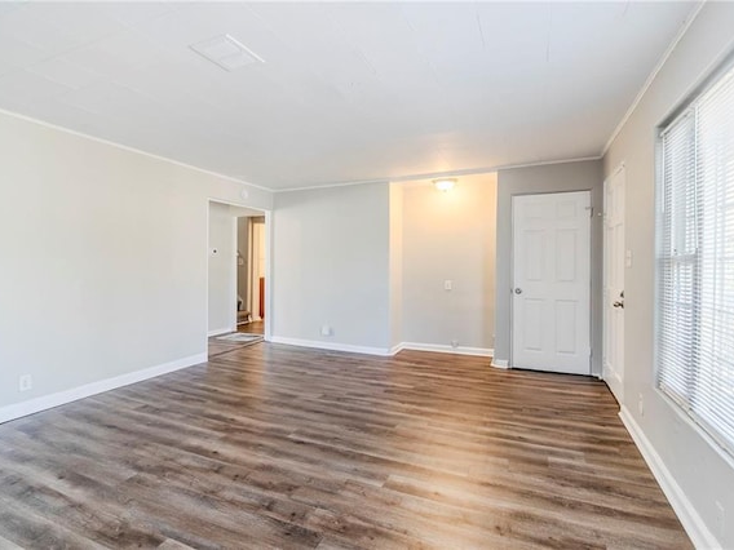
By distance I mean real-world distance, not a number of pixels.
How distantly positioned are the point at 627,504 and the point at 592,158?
358cm

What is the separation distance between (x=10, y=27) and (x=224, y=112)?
1.28 meters

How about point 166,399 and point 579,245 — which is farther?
point 579,245

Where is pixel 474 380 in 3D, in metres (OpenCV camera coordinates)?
(1.18, 1.16, 4.25)

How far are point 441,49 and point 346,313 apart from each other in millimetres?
3991

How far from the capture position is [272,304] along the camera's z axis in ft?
20.6

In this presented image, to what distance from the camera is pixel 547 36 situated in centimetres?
206

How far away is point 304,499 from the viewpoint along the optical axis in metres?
2.08

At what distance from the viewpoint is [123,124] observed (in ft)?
10.9

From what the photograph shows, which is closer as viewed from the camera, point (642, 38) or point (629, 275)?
point (642, 38)

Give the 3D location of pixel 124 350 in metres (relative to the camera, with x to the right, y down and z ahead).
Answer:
(-2.54, 0.79, 4.05)

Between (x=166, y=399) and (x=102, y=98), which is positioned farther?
(x=166, y=399)

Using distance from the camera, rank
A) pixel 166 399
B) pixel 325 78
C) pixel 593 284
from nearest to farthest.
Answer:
pixel 325 78, pixel 166 399, pixel 593 284

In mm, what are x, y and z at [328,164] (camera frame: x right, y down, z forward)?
(-457, -1322, 4631)

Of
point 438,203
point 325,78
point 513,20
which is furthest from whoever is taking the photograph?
point 438,203

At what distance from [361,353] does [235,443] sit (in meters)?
2.93

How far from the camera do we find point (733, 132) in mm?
1599

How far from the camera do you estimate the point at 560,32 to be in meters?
2.02

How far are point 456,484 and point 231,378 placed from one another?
291cm

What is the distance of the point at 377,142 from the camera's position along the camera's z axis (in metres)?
3.80

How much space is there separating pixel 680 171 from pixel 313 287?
4.61m

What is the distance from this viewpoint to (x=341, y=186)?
18.7 feet

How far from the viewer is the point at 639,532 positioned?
1802mm
